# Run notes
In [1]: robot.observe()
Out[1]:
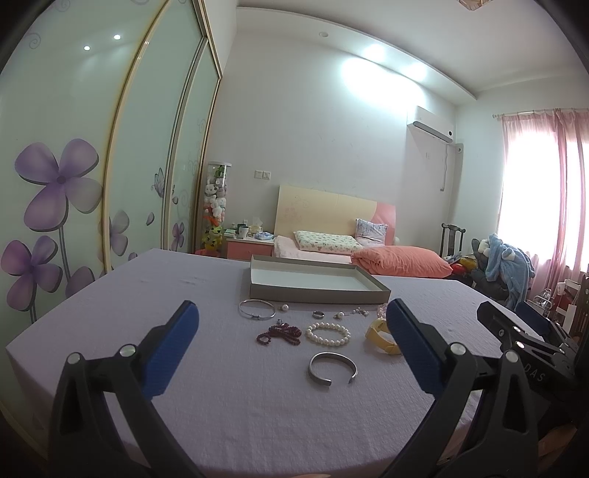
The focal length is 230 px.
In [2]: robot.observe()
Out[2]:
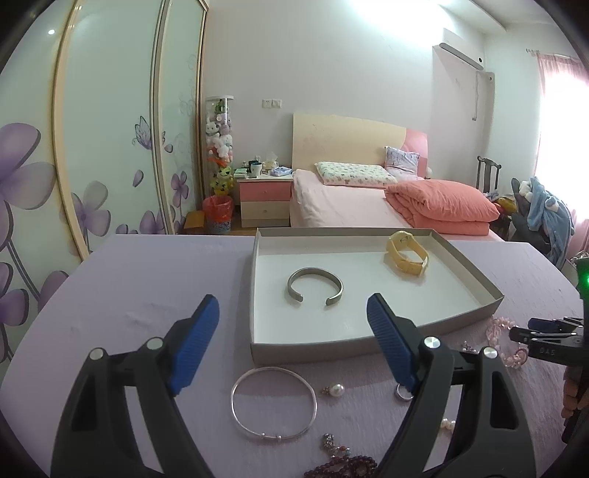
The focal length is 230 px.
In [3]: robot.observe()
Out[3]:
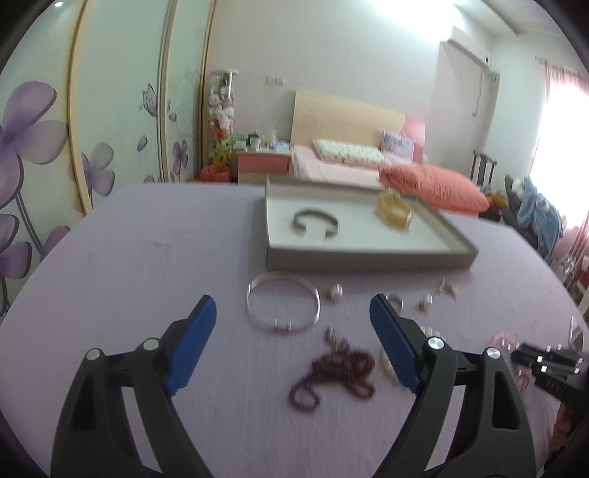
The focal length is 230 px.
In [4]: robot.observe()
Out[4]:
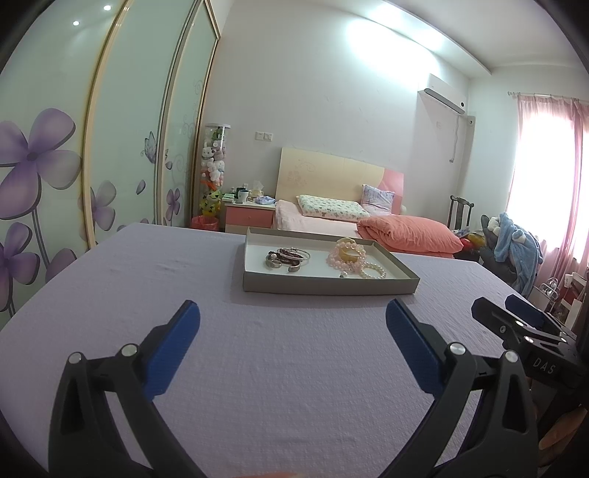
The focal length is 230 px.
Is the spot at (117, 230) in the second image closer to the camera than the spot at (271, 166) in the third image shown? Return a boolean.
True
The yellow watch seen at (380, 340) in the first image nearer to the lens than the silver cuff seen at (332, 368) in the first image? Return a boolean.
False
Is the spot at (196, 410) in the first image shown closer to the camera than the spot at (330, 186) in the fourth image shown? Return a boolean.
True
